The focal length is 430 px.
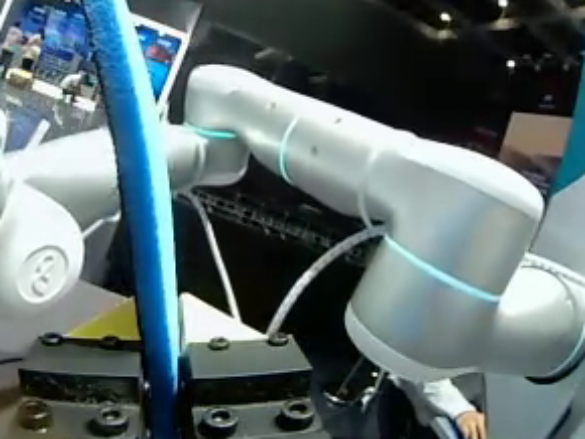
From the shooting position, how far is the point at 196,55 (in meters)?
2.351

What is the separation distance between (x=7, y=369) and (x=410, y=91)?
2582mm

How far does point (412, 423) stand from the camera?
1.447 meters

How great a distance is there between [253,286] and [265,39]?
4.691 feet

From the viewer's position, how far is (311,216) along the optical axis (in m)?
2.682

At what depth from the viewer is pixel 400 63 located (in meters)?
2.477

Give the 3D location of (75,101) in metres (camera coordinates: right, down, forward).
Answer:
(-3.090, -1.659, 5.394)

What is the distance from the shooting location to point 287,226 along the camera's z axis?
2554mm

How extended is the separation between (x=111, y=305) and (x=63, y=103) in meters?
5.489

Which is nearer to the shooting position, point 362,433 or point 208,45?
point 362,433

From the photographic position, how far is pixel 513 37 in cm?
609.4

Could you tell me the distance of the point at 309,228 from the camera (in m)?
2.633

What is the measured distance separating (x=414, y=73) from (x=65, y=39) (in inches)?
199.01

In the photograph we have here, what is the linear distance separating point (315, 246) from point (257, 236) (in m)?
0.378

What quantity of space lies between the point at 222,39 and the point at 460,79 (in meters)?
1.643

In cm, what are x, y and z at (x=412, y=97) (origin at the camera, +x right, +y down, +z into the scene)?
(79.5, -73.6, 259.5)

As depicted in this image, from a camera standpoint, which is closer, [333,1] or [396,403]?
[396,403]

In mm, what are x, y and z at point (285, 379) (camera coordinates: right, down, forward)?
(0, 33, 83)

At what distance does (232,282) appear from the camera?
8.193 ft

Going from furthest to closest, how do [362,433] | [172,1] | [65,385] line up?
[172,1] > [362,433] > [65,385]

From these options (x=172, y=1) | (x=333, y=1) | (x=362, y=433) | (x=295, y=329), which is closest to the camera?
(x=362, y=433)

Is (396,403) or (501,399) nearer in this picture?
(501,399)

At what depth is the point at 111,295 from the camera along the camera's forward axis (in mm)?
947
